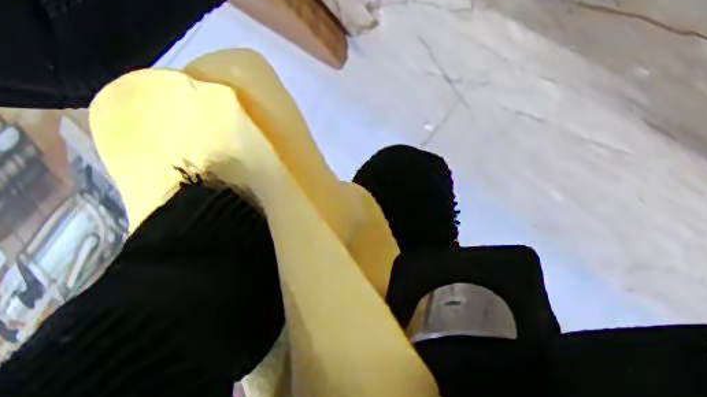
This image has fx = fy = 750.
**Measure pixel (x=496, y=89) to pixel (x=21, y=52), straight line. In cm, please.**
15.3 cm.

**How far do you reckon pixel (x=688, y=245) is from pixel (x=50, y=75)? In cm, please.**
20.8 cm.

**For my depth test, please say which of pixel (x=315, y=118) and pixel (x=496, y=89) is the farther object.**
Pixel (x=315, y=118).

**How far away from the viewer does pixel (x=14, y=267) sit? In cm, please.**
73.1 cm.

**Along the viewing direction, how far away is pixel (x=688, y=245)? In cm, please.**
26.0 cm.

